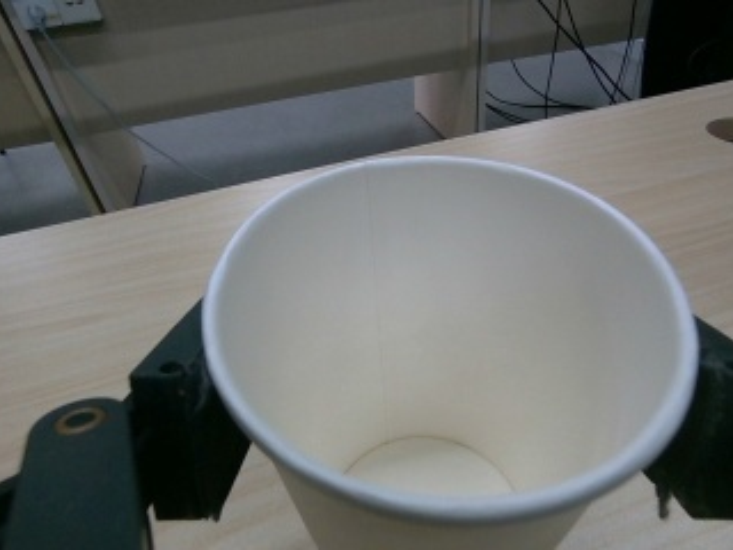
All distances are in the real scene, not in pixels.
Q1. How long would a straight line from the point at column 76, row 53 to the point at column 722, row 500 be?
A1. Around 1.55 metres

Q2. Tell me the depth offset from the point at column 722, row 500 to the point at column 468, row 221.
A2. Around 0.04 metres

Q3. Tell me the distance from the viewpoint to the point at column 150, row 46.
A3. Around 1.31 metres

Q4. Find how much deeper the point at column 147, row 46 is than the point at column 305, row 356 in this image.
A4. Around 1.20 metres

Q5. Tell me the distance from the viewpoint to the point at column 76, row 53.
A5. Around 1.27 metres

